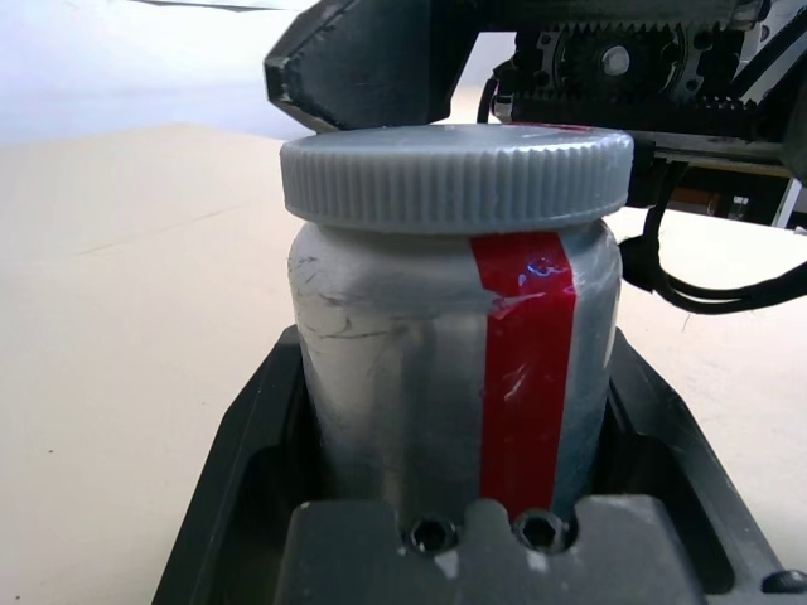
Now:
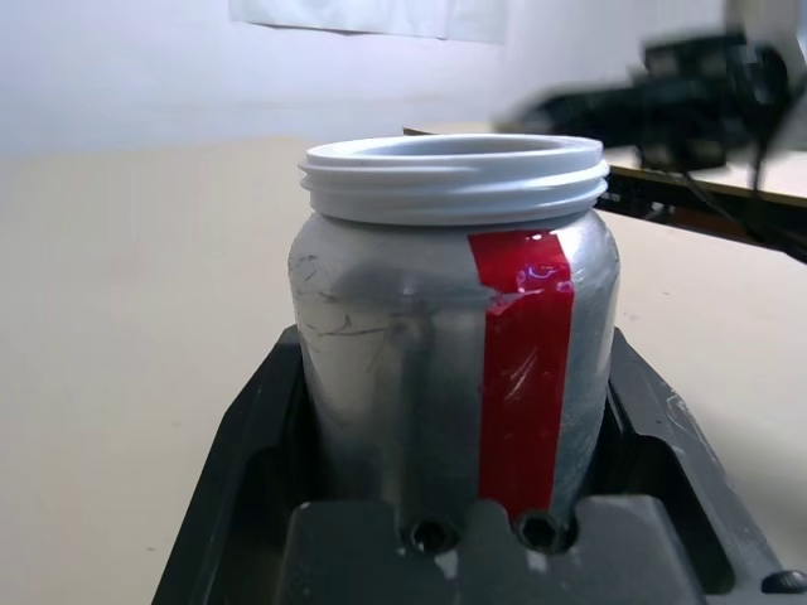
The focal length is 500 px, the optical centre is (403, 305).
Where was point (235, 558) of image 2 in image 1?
on the gripper
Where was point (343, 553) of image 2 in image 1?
on the gripper
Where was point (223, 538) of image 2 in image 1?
on the gripper
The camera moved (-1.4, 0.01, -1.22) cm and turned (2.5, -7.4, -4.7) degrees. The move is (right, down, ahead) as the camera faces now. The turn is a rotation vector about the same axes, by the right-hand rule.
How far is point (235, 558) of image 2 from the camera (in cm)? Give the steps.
Match in image 1: it moves with the camera, so can't triangulate
Depth by eye ≈ 6.8 cm
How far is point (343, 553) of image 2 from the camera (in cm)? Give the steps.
Match in image 1: it moves with the camera, so can't triangulate
Depth by eye ≈ 5.8 cm
